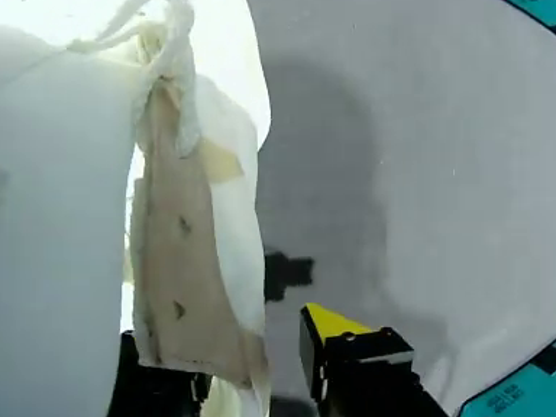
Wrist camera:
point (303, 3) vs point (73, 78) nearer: point (73, 78)
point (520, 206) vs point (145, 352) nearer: point (145, 352)
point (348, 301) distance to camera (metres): 0.178
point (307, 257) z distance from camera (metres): 0.169
